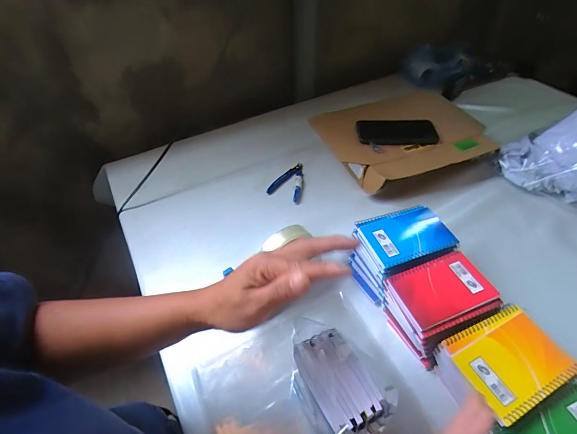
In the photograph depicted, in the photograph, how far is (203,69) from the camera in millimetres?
874

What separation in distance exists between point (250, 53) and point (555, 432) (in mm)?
946

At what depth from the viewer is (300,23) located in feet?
2.851

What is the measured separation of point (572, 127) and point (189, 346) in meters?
0.797

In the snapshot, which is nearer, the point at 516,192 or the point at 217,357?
the point at 217,357

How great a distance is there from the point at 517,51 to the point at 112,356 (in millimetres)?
1721

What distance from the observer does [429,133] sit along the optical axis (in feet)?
2.327

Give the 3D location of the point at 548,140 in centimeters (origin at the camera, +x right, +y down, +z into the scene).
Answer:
(53.0, -15.7, 65.0)

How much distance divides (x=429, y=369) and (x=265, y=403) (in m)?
0.231

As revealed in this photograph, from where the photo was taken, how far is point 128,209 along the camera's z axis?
65.5cm

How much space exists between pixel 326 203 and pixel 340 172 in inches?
3.24

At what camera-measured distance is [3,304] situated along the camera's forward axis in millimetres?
278

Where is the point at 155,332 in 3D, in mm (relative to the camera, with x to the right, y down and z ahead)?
(-124, 107, 297)

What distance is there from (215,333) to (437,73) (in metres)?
0.939

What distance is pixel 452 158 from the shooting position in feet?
2.153

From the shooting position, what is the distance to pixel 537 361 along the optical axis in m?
0.384

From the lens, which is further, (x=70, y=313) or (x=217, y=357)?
(x=217, y=357)

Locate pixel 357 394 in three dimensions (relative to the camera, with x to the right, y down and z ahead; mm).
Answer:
(68, 174, 311)

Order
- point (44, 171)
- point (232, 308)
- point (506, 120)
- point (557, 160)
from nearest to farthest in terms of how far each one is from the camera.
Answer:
point (232, 308) → point (557, 160) → point (44, 171) → point (506, 120)

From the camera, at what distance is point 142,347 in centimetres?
30.8

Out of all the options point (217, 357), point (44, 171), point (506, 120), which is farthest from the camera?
point (506, 120)

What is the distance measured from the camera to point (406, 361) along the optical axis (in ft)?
1.488

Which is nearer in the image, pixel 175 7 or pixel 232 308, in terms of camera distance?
pixel 232 308
